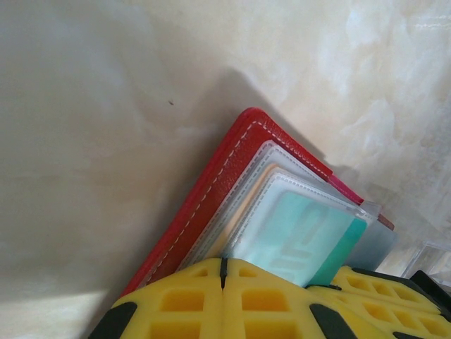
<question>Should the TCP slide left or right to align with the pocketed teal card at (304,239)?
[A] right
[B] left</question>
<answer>[A] right</answer>
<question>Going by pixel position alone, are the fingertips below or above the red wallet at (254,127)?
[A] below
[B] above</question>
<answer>[A] below</answer>
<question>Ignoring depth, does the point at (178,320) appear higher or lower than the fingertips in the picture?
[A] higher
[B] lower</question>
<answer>[B] lower</answer>
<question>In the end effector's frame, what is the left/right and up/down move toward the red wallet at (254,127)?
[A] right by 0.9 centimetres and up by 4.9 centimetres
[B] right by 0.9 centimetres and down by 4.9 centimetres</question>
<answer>[A] right by 0.9 centimetres and up by 4.9 centimetres</answer>
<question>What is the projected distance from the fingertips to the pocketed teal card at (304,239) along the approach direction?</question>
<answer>1.7 centimetres</answer>
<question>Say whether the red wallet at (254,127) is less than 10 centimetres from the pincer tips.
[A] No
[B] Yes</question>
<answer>[B] Yes</answer>
